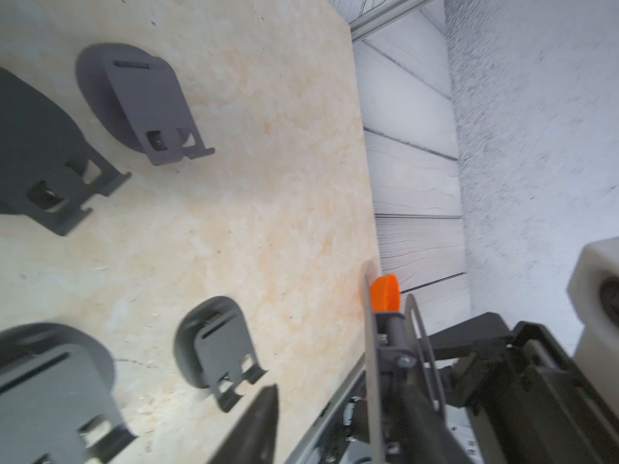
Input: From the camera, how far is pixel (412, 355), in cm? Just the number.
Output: 9.6
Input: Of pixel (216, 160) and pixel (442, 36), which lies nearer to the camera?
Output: pixel (216, 160)
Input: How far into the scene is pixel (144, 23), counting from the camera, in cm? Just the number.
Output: 25.8
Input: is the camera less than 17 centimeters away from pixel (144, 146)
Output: no
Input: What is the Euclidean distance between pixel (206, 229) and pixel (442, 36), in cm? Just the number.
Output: 63.9
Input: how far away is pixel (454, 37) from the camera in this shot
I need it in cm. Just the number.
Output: 56.3
